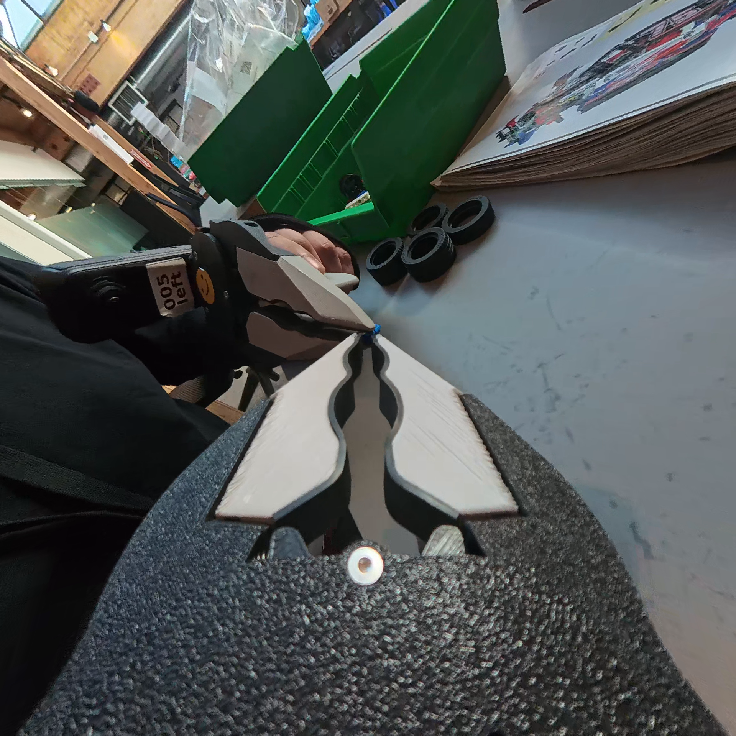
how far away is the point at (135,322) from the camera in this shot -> Roughly 198 millimetres.
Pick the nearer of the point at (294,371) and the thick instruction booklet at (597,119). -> The thick instruction booklet at (597,119).
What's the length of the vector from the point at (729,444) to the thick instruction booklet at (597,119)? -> Roughly 208 millimetres.
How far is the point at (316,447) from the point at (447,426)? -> Roughly 36 millimetres.
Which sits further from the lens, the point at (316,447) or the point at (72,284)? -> The point at (72,284).
